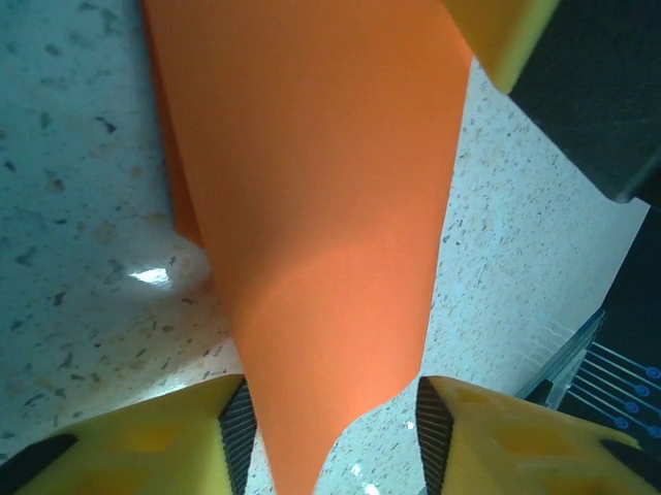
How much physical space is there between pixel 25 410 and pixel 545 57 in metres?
0.119

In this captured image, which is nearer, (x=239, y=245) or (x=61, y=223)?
(x=61, y=223)

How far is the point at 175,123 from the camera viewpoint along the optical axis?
0.237ft

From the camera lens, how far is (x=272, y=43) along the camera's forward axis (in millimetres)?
78

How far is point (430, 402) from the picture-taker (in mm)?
80

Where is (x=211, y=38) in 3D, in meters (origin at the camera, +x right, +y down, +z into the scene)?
(-0.021, -0.037, 0.071)

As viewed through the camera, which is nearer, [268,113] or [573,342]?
[268,113]

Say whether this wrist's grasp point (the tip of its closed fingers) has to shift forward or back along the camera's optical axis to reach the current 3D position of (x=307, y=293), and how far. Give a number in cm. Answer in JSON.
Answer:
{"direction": "forward", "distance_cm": 2.0}

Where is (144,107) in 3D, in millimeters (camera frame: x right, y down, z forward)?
(-32, -24, 68)

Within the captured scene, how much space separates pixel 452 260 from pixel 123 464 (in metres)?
0.146

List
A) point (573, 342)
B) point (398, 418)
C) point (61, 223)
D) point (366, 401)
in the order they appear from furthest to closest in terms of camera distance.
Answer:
point (573, 342)
point (398, 418)
point (366, 401)
point (61, 223)

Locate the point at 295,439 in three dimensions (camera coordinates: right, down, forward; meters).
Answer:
(-0.012, 0.068, 0.141)

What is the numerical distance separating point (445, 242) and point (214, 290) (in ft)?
0.334

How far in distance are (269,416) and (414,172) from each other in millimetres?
89

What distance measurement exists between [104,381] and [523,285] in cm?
24.9

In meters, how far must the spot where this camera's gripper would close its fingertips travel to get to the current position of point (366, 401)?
0.079

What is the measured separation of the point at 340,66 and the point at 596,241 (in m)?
0.367

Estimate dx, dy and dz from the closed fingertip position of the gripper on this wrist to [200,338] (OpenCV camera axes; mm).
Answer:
(-33, -12, 5)

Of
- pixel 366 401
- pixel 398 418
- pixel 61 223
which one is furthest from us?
pixel 398 418

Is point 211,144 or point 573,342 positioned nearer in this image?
point 211,144

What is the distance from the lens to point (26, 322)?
70 mm

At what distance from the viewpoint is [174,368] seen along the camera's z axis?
9.6cm

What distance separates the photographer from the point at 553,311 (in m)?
0.361

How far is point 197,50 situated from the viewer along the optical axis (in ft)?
0.229

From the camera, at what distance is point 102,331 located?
80mm

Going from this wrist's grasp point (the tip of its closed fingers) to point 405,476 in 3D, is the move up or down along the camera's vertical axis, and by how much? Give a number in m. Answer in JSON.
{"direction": "down", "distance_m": 0.117}

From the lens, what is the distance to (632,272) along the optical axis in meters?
0.589
